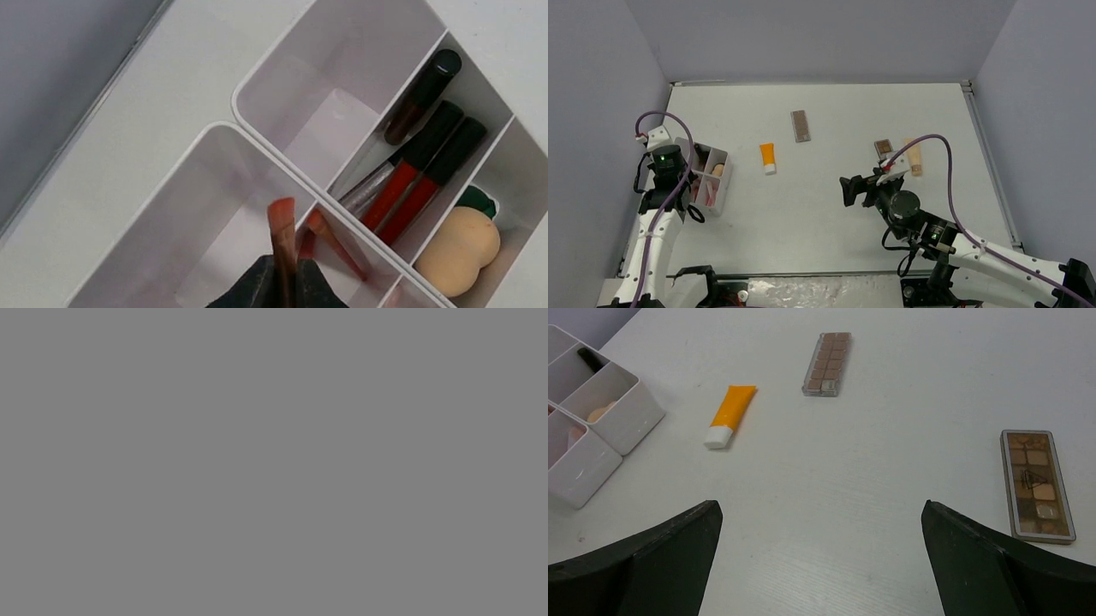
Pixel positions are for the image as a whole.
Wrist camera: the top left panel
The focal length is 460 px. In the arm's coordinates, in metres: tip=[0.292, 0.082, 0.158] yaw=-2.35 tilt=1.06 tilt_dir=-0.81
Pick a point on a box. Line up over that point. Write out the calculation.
Box: at (298, 30)
Going straight down, the gripper lands at: (288, 266)
Error right in the image ~ 0.003 m
Error up in the image ~ 0.095 m
Image right, in the arm's axes = (cos(yaw), sin(yaw)) = (cos(-2.35), sin(-2.35)) = (-0.703, -0.711)
Image up, in the arm's axes = (-sin(yaw), cos(yaw)) = (0.711, -0.703)
Move = error right * image right + error up * image up = 0.003 * (-0.703, -0.711) + 0.095 * (0.711, -0.703) = (0.065, -0.069) m
Goal = tip + move = (0.292, 0.082) + (0.065, -0.069) = (0.357, 0.013) m
Distance to move = sqrt(0.065**2 + (-0.069)**2) = 0.095 m
Lined up already (within 0.02 m)? 0.095 >= 0.02, so no
